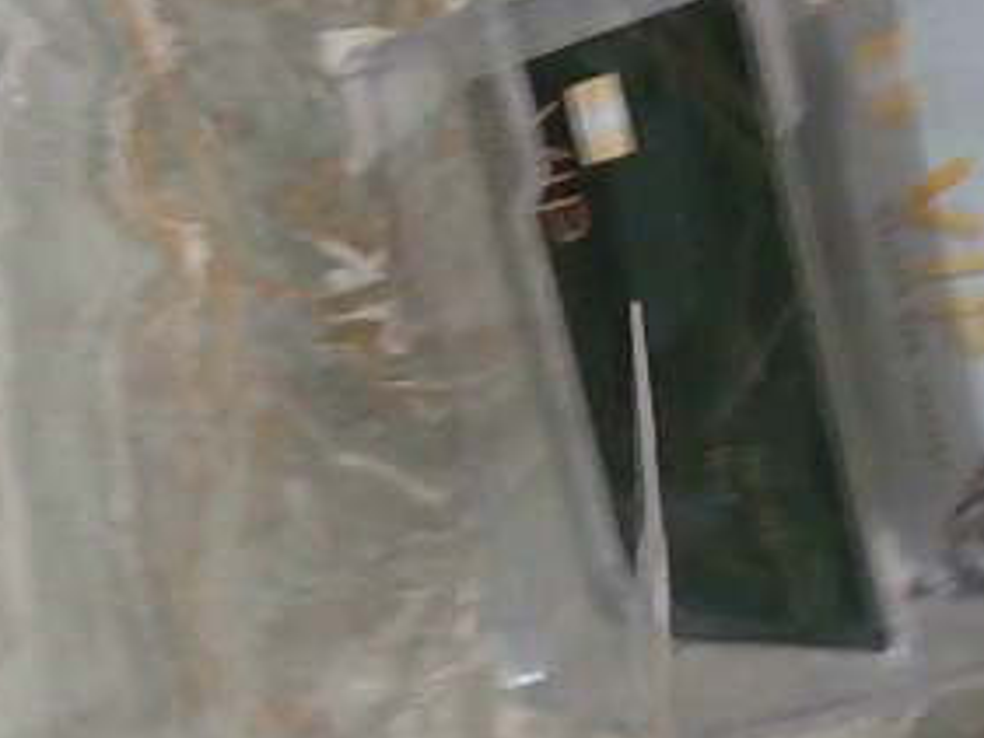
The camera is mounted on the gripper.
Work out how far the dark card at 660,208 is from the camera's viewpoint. Approx. 7.3 inches
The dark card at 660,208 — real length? Approx. 3.4 inches
